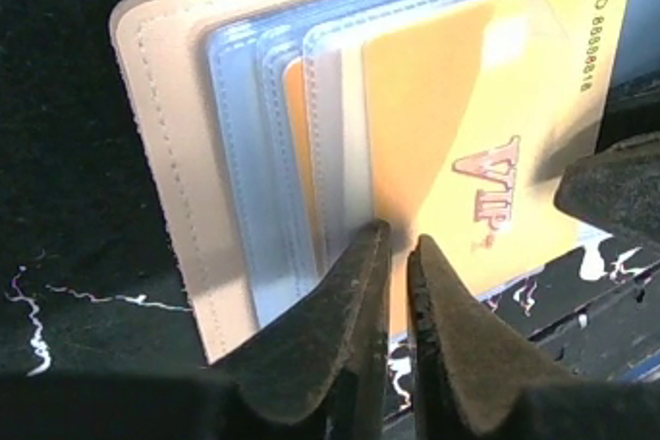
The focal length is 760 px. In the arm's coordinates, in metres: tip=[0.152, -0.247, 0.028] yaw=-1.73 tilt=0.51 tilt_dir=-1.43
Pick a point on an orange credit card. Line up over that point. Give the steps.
Orange credit card: at (456, 93)
Going straight down, the gripper lands at: (364, 195)
Error right in the image ≈ 0.013 m
Error up in the image ≈ 0.030 m
Image right, in the arm's axes = (cos(yaw), sin(yaw)) = (cos(-1.73), sin(-1.73)) = (-0.159, -0.987)
Image up, in the arm's axes = (-sin(yaw), cos(yaw)) = (0.987, -0.159)
Move = error right × image right + error up × image up = 0.013 × (-0.159, -0.987) + 0.030 × (0.987, -0.159) = (0.028, -0.018) m
Goal = tip + move = (0.152, -0.247) + (0.028, -0.018) = (0.180, -0.265) m
Length of the move = √(0.028² + (-0.018)²) = 0.033 m
Lined up already (within 0.02 m)? 0.033 ≥ 0.02, so no
